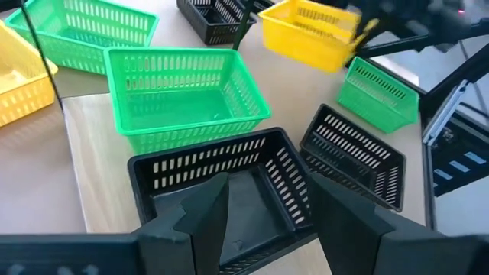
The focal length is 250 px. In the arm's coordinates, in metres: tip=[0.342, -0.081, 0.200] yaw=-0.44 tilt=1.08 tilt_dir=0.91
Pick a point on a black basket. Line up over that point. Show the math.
Black basket: pixel (344, 153)
Spot straight below the gripper: (183, 272)
Error right in the picture ≈ 0.232 m
Error up in the picture ≈ 0.192 m
Picture right, in the arm's axes = (cos(yaw), sin(yaw)) = (cos(-0.44), sin(-0.44)) = (0.905, -0.426)
Picture up, in the arm's axes = (-sin(yaw), cos(yaw)) = (0.426, 0.905)
Move = error right · picture right + error up · picture up = 0.232 · (0.905, -0.426) + 0.192 · (0.426, 0.905) = (0.292, 0.075) m
Goal = tip + move = (0.342, -0.081) + (0.292, 0.075) = (0.634, -0.006) m
Distance to move = √(0.292² + 0.075²) = 0.301 m
Lined up before moving (within 0.02 m)? 0.301 ≥ 0.02, so no
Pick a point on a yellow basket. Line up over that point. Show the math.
Yellow basket: pixel (26, 87)
Spot straight below the gripper: (183, 272)
Error right in the picture ≈ -0.200 m
Error up in the picture ≈ 0.151 m
Picture right, in the arm's axes = (cos(yaw), sin(yaw)) = (cos(-0.44), sin(-0.44)) = (0.905, -0.426)
Picture up, in the arm's axes = (-sin(yaw), cos(yaw)) = (0.426, 0.905)
Move = error right · picture right + error up · picture up = -0.200 · (0.905, -0.426) + 0.151 · (0.426, 0.905) = (-0.117, 0.222) m
Goal = tip + move = (0.342, -0.081) + (-0.117, 0.222) = (0.225, 0.141) m
Distance to move = √((-0.117)² + 0.222²) = 0.251 m
Lined up before moving (within 0.02 m)? 0.251 ≥ 0.02, so no
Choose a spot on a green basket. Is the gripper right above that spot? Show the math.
Green basket: pixel (189, 101)
Spot straight below the gripper: (183, 272)
Error right in the picture ≈ -0.033 m, after correcting for the viewing angle (in raw pixels, the point is right of the landing spot)
Error up in the picture ≈ 0.190 m
Picture right, in the arm's axes = (cos(yaw), sin(yaw)) = (cos(-0.44), sin(-0.44)) = (0.905, -0.426)
Picture up, in the arm's axes = (-sin(yaw), cos(yaw)) = (0.426, 0.905)
Move = error right · picture right + error up · picture up = -0.033 · (0.905, -0.426) + 0.190 · (0.426, 0.905) = (0.051, 0.186) m
Goal = tip + move = (0.342, -0.081) + (0.051, 0.186) = (0.393, 0.105) m
Distance to move = √(0.051² + 0.186²) = 0.193 m
Lined up (within 0.02 m)? 0.193 ≥ 0.02, so no
